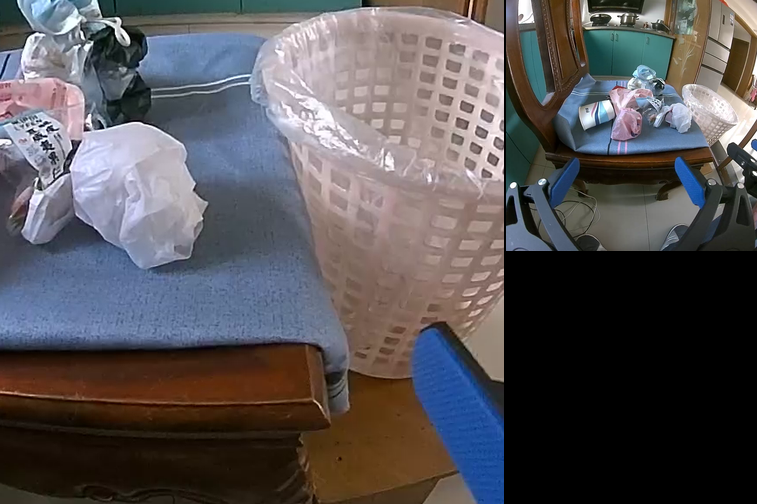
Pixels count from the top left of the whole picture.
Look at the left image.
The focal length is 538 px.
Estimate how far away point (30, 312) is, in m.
0.261
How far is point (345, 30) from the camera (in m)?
0.460
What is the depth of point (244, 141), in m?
0.383
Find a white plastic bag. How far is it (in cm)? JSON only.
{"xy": [144, 193], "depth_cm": 25.9}
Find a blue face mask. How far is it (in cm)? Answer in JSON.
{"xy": [52, 2], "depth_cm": 39.6}
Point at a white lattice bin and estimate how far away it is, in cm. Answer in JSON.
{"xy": [439, 172], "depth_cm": 26.8}
